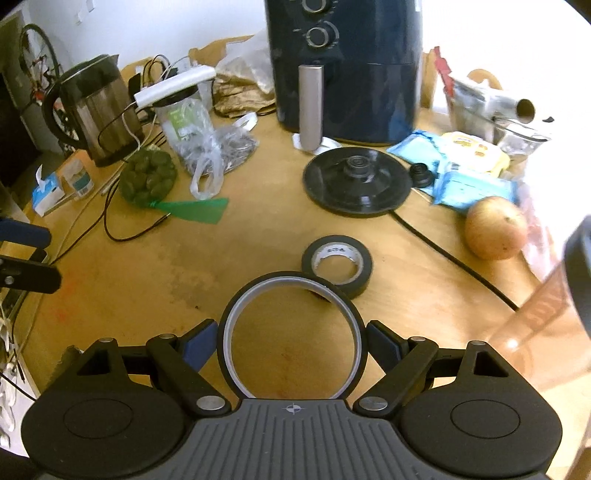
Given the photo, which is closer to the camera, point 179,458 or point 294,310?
point 179,458

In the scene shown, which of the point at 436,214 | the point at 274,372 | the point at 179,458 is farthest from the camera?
the point at 436,214

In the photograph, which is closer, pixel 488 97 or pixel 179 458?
pixel 179 458

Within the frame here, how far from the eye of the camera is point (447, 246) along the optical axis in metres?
0.28

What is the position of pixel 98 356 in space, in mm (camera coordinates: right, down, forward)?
(-65, 31, 68)

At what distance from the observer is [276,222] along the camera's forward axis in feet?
1.08

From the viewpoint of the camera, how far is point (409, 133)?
0.38 metres

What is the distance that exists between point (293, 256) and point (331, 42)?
28.9 cm

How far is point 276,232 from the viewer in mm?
319

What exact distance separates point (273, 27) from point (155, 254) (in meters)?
0.34

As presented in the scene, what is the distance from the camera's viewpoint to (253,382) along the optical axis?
22.0cm

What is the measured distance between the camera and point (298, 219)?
0.33m

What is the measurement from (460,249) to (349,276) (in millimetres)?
137

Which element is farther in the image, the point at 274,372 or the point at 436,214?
the point at 436,214

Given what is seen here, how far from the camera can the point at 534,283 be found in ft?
0.78

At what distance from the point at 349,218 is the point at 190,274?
0.20 metres

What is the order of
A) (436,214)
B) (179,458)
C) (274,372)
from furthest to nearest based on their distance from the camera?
(436,214) > (274,372) > (179,458)

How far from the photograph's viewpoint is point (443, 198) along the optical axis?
30.2cm

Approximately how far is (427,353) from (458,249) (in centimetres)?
24.3

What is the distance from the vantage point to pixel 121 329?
0.834 ft

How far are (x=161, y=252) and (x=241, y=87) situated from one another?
380 mm

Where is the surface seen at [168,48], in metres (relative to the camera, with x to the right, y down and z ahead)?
(-0.413, -0.663, 0.603)

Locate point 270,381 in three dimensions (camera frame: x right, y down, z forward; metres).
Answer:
(-0.025, 0.104, 0.219)
